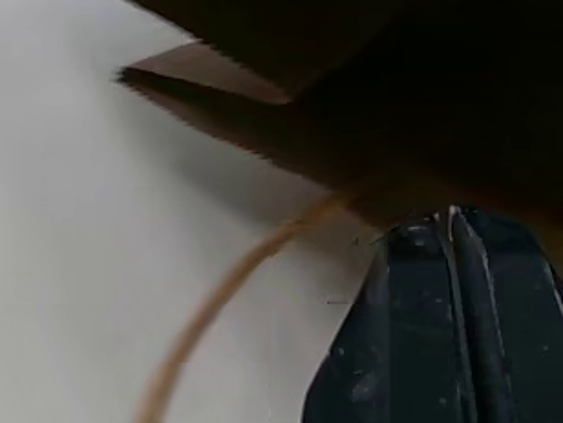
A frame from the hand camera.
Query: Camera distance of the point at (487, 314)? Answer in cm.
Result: Around 6.9 centimetres.
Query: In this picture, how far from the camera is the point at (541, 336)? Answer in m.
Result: That's 0.065 metres.
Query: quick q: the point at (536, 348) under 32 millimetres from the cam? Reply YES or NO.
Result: NO
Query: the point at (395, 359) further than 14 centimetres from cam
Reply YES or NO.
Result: NO
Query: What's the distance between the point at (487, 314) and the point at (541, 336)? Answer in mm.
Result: Just about 6 millimetres.
